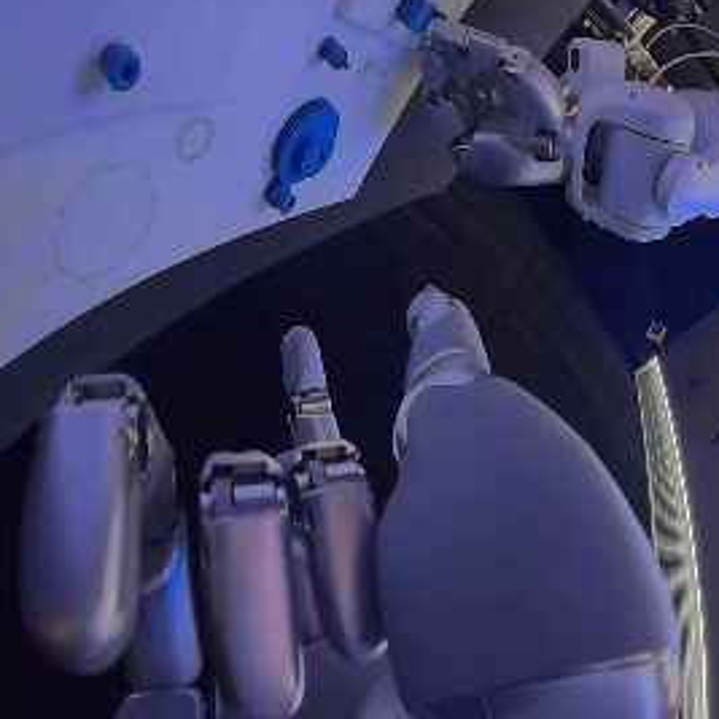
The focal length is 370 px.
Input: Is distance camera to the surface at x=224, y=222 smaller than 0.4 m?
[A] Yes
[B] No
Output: A
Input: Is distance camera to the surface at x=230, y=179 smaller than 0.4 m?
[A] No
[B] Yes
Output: B
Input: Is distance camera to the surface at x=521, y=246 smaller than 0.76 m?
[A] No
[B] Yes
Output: A
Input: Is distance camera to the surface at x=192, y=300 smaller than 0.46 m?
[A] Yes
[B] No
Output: A
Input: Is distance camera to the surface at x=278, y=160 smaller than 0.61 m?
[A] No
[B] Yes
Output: B
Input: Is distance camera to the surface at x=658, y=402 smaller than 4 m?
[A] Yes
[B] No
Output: A
